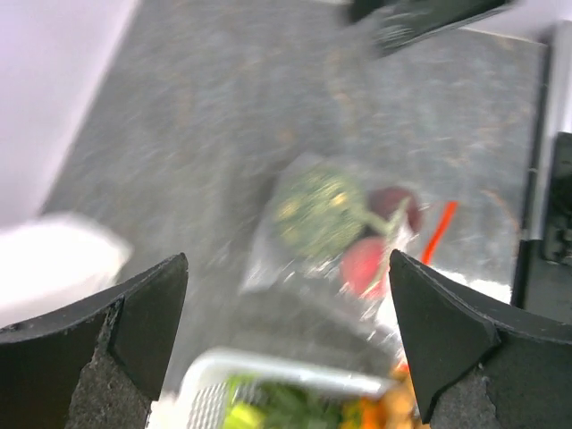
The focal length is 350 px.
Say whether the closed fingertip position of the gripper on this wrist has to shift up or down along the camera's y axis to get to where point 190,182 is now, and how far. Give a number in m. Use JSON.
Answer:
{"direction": "up", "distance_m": 0.069}

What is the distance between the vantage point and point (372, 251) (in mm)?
407

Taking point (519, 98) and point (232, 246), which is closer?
point (232, 246)

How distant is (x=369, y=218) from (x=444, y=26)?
240mm

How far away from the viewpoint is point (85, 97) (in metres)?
0.582

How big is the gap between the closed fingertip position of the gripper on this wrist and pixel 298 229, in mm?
265

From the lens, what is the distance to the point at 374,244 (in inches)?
16.07

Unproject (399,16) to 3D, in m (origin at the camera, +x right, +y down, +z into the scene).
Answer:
(0.065, -0.119, 0.207)

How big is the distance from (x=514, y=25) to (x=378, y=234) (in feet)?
1.531

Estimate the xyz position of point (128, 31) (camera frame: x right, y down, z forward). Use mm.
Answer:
(-289, -326, 615)

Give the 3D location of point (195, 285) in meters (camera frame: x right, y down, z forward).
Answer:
(-0.138, 0.100, 0.503)

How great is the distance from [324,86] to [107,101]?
363 mm

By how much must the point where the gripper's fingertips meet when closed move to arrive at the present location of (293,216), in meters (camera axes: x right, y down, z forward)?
(0.005, -0.017, 0.262)

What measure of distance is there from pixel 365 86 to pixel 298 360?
0.431 metres

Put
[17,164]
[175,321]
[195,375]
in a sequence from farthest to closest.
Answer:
[17,164] → [195,375] → [175,321]

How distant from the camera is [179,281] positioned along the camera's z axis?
13.8 cm

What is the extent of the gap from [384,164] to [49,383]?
516 mm

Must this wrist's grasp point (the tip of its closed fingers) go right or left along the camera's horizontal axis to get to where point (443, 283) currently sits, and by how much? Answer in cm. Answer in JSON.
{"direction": "right", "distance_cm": 4.7}

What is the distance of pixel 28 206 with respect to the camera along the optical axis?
1.742ft

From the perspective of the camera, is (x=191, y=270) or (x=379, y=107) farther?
(x=379, y=107)

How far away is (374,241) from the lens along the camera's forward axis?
40.9 cm

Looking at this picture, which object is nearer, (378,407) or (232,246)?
(378,407)

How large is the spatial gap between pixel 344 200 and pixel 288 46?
33.1 centimetres

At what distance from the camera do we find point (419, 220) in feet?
1.647

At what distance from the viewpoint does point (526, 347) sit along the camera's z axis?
6.2cm

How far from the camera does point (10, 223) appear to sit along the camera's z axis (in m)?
0.512

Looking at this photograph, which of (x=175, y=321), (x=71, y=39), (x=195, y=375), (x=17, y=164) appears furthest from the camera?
(x=71, y=39)
